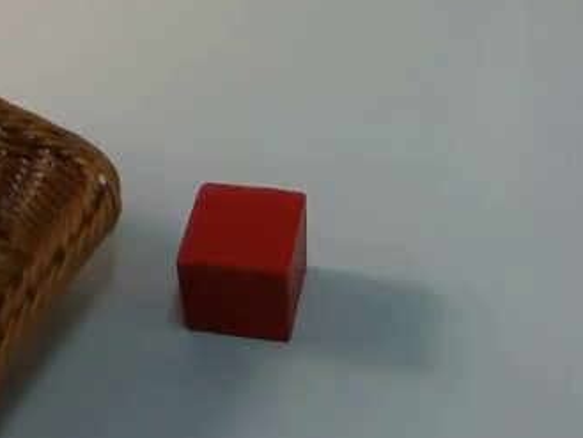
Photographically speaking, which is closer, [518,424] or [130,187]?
[518,424]

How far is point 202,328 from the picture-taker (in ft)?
1.622

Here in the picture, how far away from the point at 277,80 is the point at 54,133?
0.166 metres

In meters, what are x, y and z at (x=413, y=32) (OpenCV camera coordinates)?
(0.073, -0.110, 0.656)

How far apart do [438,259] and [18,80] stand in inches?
10.55

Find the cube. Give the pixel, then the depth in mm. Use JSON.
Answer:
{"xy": [243, 259], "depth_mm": 460}

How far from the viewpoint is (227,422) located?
1.517ft

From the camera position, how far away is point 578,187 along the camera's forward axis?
0.562 meters

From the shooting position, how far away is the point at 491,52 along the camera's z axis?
2.104 ft

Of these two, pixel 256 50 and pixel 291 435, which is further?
pixel 256 50

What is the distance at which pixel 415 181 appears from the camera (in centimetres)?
56.6

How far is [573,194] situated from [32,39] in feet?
1.072

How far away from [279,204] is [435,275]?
90 millimetres

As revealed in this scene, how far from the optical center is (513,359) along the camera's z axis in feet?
1.593

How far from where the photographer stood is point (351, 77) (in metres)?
0.627

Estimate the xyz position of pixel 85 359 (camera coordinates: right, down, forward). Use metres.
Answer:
(-0.094, 0.064, 0.487)

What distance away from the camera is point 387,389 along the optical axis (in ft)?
1.554

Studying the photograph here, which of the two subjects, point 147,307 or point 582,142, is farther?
point 582,142
